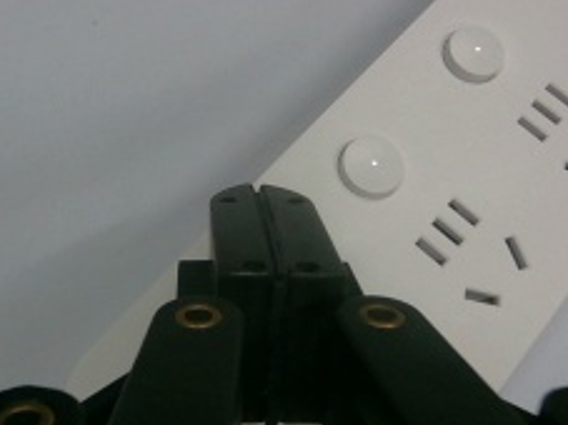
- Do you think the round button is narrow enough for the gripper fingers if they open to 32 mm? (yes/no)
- Yes.
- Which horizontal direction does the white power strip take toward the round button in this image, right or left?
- Left.
